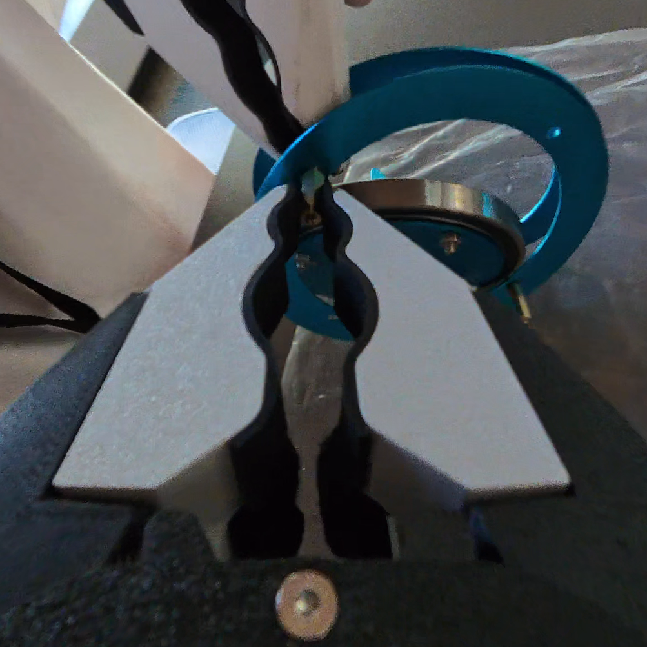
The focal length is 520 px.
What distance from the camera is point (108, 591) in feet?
0.180

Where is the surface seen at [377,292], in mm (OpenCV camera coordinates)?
(10, -7, 96)

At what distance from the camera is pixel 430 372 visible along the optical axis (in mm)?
81

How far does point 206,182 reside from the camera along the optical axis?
348mm

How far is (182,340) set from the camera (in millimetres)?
86

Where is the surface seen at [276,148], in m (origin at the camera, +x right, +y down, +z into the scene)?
(-0.014, -0.052, 0.145)

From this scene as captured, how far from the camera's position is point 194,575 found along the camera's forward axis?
2.21 inches

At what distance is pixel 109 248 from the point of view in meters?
0.292

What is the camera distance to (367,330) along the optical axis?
0.293 feet

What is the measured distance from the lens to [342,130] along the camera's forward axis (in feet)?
0.447

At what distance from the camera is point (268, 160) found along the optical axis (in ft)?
0.538
